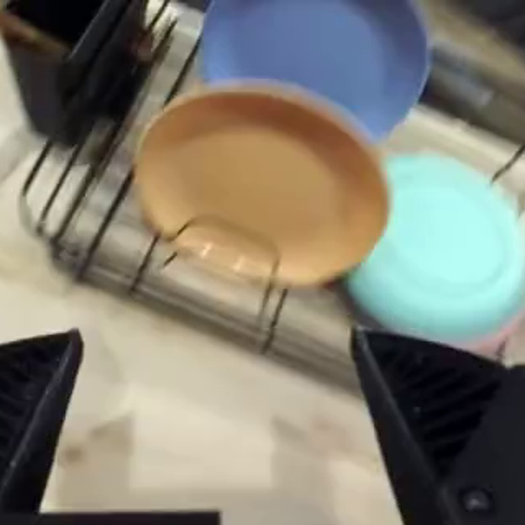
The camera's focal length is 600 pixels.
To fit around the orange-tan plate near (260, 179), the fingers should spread 17.6 centimetres.
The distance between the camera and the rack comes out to 48.4 centimetres.
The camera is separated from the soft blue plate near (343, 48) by 46.6 centimetres.
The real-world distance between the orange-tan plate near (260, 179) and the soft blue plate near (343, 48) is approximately 13.1 centimetres.
